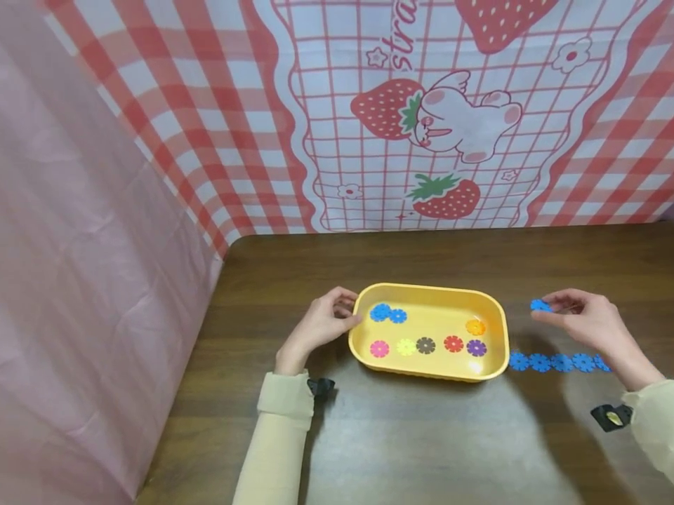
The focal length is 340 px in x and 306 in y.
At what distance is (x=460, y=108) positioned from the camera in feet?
1.554

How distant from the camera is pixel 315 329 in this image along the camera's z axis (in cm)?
49.7

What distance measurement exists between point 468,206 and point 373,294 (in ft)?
0.921

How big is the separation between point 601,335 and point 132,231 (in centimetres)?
61.0

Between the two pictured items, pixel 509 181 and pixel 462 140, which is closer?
pixel 462 140

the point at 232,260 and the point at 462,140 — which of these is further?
the point at 232,260

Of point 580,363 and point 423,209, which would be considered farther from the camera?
point 423,209

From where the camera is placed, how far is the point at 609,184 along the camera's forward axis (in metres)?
0.610

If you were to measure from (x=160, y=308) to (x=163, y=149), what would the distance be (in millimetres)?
271

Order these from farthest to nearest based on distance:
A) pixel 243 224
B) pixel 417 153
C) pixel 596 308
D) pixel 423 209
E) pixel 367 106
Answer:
pixel 243 224 → pixel 423 209 → pixel 417 153 → pixel 367 106 → pixel 596 308

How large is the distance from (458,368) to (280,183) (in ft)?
1.576

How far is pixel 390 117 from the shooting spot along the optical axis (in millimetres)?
504

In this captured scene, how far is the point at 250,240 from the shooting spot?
0.800 meters

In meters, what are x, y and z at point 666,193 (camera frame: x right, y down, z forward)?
(0.638, -0.126, 0.618)

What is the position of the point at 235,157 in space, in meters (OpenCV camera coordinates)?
(-0.176, -0.184, 0.609)

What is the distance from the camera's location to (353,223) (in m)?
0.753

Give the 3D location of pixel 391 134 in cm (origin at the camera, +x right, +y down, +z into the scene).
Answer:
(8.7, -20.5, 53.0)

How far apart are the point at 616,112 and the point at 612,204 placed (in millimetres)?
245

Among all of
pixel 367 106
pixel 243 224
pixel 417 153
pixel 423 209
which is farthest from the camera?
pixel 243 224

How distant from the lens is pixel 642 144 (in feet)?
1.765

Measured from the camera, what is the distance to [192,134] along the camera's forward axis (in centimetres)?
56.9

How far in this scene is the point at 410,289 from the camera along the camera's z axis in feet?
2.039

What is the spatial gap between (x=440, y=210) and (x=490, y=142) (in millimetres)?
190
